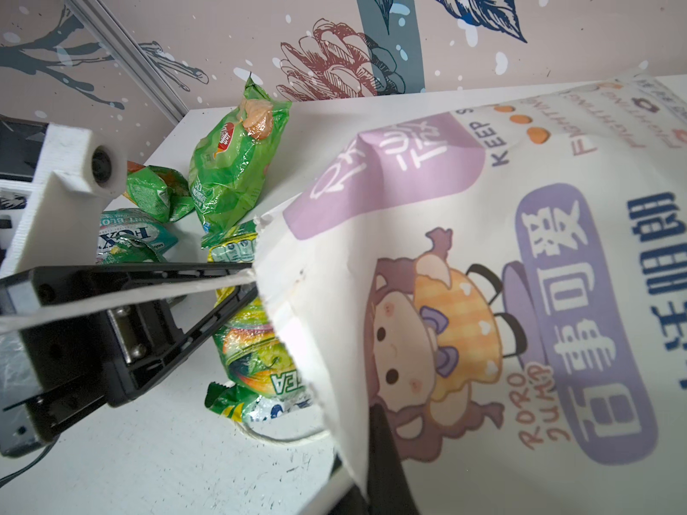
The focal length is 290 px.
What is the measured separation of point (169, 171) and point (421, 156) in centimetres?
50.0

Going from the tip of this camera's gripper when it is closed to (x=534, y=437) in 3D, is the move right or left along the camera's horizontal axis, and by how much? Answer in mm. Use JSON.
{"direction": "right", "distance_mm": 57}

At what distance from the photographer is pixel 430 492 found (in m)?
0.089

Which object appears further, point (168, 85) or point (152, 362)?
point (168, 85)

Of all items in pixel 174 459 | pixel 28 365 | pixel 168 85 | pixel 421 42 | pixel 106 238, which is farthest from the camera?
pixel 168 85

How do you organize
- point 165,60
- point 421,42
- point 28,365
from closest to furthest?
point 28,365 → point 421,42 → point 165,60

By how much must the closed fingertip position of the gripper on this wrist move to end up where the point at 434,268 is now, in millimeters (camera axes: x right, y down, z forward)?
(29, -45, 16)

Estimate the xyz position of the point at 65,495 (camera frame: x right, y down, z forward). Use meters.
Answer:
(-0.289, 0.234, 0.332)

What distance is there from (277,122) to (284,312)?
356 millimetres

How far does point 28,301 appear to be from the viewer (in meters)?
0.127

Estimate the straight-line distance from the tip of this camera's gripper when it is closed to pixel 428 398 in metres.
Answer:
0.023

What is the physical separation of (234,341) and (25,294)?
89 mm

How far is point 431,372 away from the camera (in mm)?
100

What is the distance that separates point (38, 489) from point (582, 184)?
55.6 cm

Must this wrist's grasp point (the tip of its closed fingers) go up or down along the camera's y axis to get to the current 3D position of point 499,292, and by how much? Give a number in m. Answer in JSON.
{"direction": "up", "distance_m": 0.037}

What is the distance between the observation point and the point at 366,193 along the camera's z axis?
0.107 metres

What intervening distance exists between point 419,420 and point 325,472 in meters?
0.197

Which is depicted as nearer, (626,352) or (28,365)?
(626,352)

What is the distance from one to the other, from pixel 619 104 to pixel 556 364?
12.4cm

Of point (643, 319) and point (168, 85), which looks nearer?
point (643, 319)

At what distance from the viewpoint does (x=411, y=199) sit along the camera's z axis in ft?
0.374

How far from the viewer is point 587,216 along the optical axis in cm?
10.1

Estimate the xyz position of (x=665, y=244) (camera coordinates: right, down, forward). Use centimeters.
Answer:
(11.3, -0.4, 9.2)

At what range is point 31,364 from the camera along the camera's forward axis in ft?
0.426

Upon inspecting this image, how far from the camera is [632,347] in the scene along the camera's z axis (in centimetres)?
8.8

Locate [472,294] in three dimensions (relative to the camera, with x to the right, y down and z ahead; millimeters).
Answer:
(49, 13, 105)

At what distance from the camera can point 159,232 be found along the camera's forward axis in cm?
47.3
